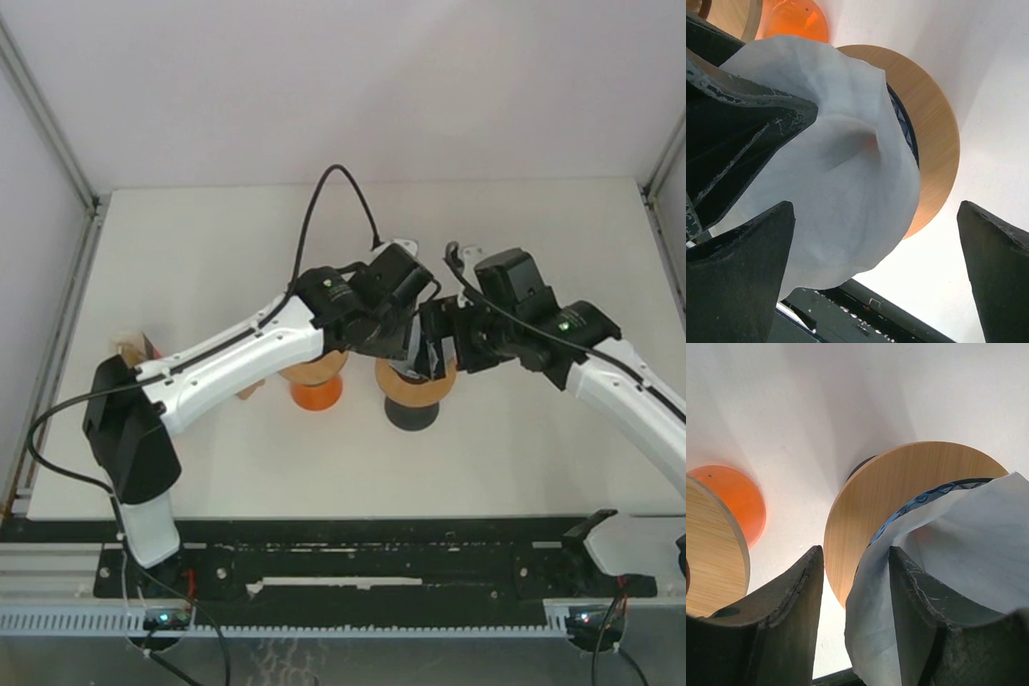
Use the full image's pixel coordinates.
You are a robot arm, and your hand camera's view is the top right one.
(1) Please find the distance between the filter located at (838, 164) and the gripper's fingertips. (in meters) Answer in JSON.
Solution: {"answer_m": 0.040}
